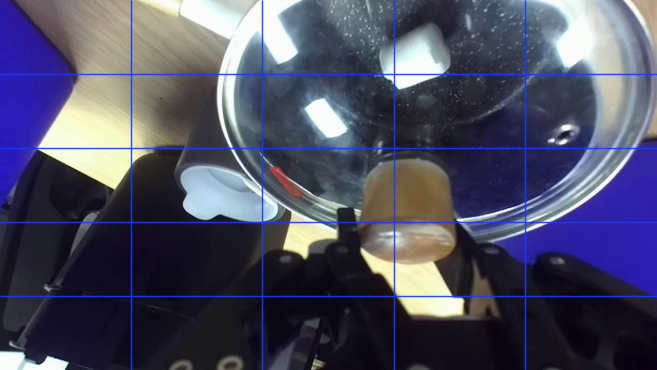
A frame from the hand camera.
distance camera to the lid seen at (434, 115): 14.4 centimetres.
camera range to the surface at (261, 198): 31.3 centimetres.
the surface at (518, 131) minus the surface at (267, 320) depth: 4.3 centimetres.
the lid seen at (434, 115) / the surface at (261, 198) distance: 19.8 centimetres.
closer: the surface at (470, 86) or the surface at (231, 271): The surface at (470, 86).
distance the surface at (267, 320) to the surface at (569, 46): 12.4 centimetres.
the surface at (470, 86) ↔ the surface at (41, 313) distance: 34.5 centimetres.
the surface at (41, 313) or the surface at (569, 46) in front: The surface at (569, 46).
